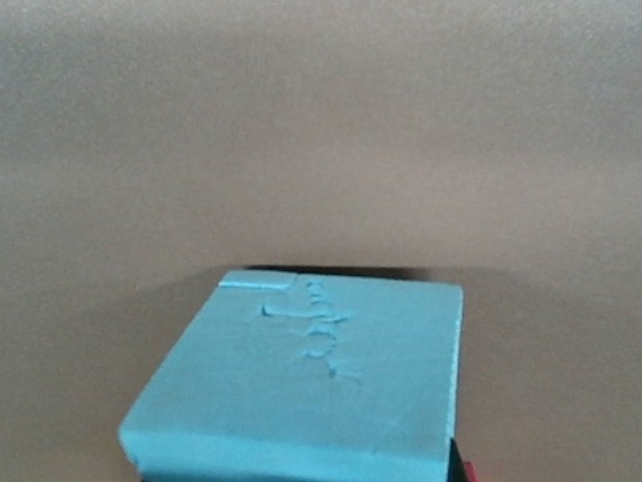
1. Please report the distance between the lens and the light blue block at (x=302, y=439).
Maybe 11.0cm.
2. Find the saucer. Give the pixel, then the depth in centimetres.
I'd need a view that shows the saucer, and this one doesn't.
3. depth from camera for point (x=127, y=264)
Approximately 17.1cm.
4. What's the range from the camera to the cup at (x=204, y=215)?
I'd need a view that shows the cup, and this one doesn't.
